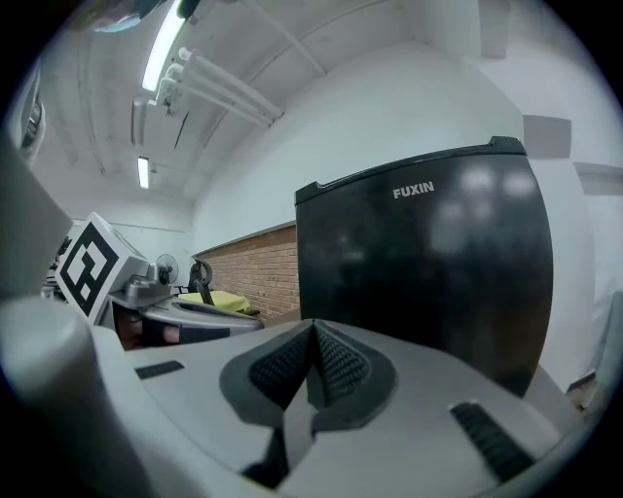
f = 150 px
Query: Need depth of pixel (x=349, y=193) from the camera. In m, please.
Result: 0.214 m.
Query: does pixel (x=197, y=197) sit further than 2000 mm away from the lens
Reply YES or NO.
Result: YES.
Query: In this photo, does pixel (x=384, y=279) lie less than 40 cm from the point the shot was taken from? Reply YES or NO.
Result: YES.
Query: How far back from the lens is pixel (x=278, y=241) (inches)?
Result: 56.6 in.
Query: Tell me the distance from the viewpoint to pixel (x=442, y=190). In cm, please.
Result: 14.2 cm.
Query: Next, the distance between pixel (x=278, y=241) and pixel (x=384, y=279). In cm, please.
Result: 133.6 cm.
